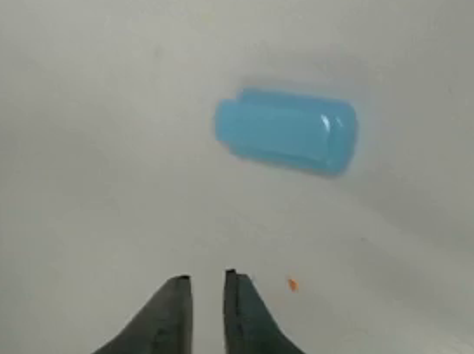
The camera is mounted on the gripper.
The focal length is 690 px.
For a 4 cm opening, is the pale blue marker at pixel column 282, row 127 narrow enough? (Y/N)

Y

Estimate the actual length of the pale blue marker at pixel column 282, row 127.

4.8 cm

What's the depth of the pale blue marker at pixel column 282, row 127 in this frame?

22.5 cm

